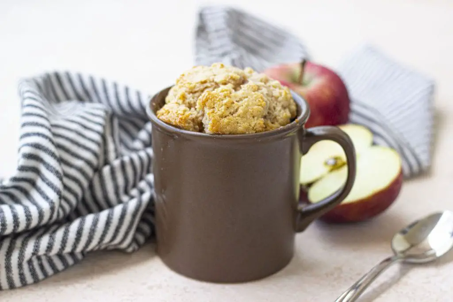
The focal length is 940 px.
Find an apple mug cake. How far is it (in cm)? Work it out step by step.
Position in the image: (227, 101)
Opposite edges: (166, 99), (295, 104)
Span in pixels = √((295 - 166)² + (104 - 99)²) = 129 px
Real span ≈ 6.9 cm
Depth = focal length × real span / span in pixels = 940 × 6.9 / 129 = 50.3 cm
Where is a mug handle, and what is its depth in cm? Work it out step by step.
Position in the image: (342, 192)
Opposite edges: (303, 230), (333, 126)
Span in pixels = √((333 - 303)² + (230 - 126)²) = 108 px
Real span ≈ 6.1 cm
Depth = focal length × real span / span in pixels = 940 × 6.1 / 108 = 53.1 cm
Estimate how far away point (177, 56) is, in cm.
84.6
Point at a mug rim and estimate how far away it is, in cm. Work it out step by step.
Position in the image: (230, 136)
Opposite edges: (152, 121), (306, 121)
Span in pixels = 306 - 152 = 154 px
Real span ≈ 8.2 cm
Depth = focal length × real span / span in pixels = 940 × 8.2 / 154 = 50.1 cm
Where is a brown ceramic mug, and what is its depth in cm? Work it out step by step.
Position in the image: (234, 196)
Opposite edges: (156, 228), (354, 149)
Span in pixels = √((354 - 156)² + (228 - 149)²) = 213 px
Real span ≈ 11.7 cm
Depth = focal length × real span / span in pixels = 940 × 11.7 / 213 = 51.6 cm
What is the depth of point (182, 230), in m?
0.522
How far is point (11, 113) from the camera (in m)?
0.695
